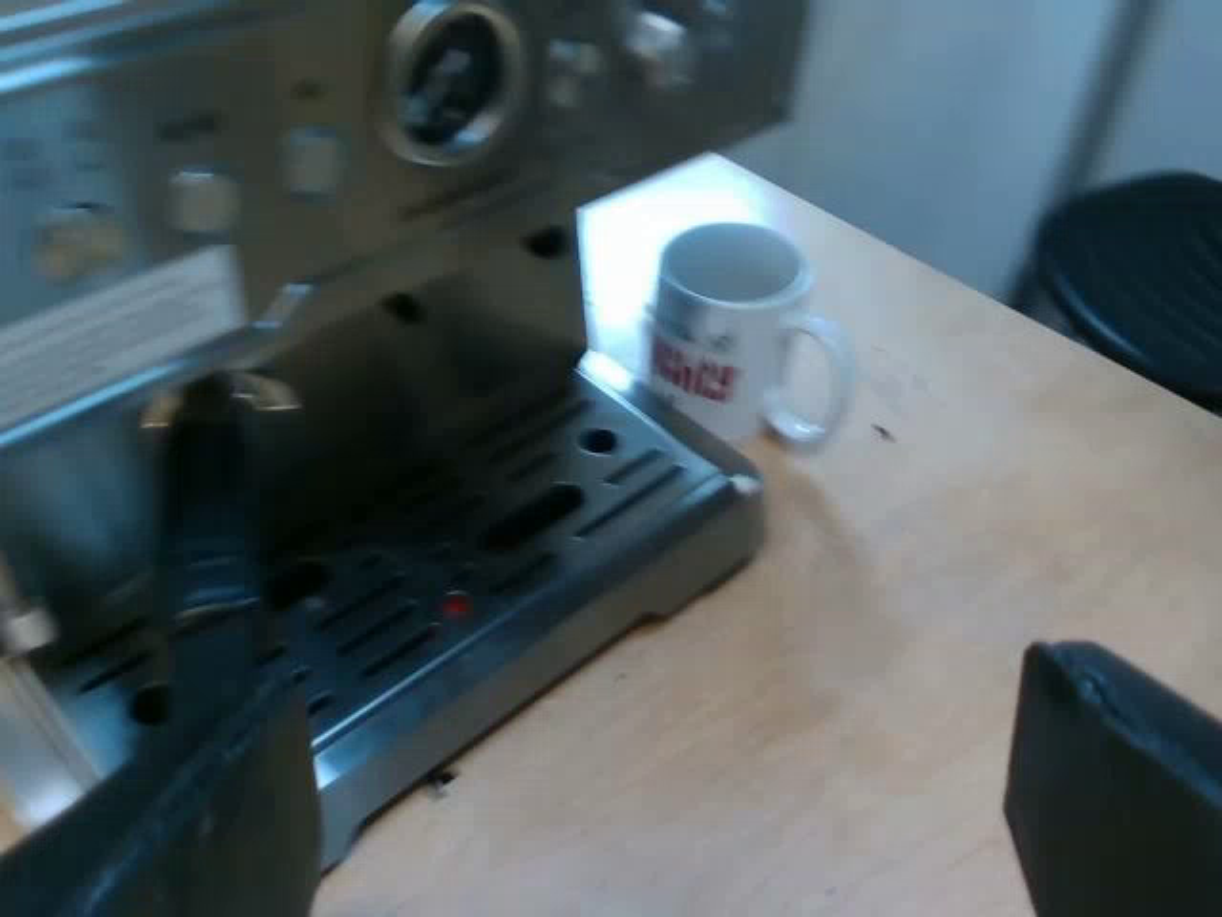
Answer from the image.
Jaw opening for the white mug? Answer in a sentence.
That'd be about 10.1 centimetres.
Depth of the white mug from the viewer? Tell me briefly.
Close to 56.7 centimetres.
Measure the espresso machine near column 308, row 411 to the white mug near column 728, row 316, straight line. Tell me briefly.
Estimated: 21.0 centimetres.
